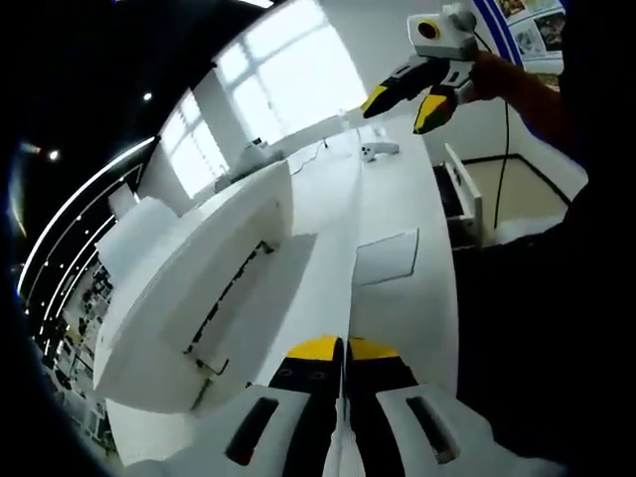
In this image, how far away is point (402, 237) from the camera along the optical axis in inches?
7.94

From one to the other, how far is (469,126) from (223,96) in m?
3.23

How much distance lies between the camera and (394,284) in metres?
0.22

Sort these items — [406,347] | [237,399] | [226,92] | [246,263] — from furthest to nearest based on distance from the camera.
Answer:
1. [226,92]
2. [246,263]
3. [406,347]
4. [237,399]

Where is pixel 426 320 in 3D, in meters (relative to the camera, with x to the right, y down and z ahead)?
(0.083, 0.074, 0.172)

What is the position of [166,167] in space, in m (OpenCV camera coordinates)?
(-3.790, -1.630, 3.277)

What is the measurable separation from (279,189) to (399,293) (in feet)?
0.74

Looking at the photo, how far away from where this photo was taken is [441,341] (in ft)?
0.49

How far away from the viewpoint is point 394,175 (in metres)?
0.46

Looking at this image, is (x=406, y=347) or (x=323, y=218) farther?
(x=323, y=218)

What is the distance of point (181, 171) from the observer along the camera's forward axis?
10.641 feet

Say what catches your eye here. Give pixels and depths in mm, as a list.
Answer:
- flat white rectangle (388, 256): 190 mm

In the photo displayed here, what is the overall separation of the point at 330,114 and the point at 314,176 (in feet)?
6.02

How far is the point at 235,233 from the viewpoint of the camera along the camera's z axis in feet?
0.74

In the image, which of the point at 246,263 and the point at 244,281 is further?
the point at 246,263

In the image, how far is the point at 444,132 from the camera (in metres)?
1.88

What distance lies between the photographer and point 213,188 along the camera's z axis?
3304 mm

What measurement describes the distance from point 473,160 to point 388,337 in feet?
8.50
